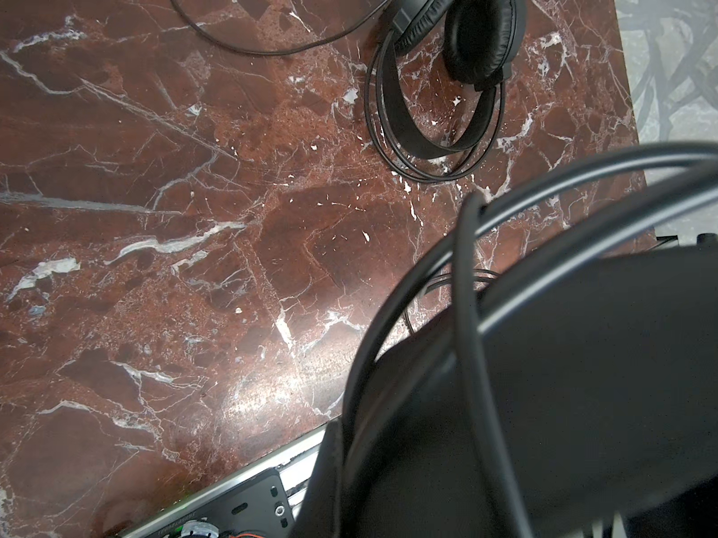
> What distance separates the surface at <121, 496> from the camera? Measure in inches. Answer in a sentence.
I'd say 11.0 inches.
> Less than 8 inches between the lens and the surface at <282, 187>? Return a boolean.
false
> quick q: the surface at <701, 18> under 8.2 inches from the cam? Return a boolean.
false
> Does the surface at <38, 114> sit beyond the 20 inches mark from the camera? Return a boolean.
false
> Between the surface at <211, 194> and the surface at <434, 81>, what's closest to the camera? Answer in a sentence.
The nearer one is the surface at <211, 194>.
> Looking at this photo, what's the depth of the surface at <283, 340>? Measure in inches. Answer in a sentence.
I'd estimate 13.1 inches.
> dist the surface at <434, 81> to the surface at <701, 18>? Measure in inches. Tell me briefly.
About 20.0 inches.
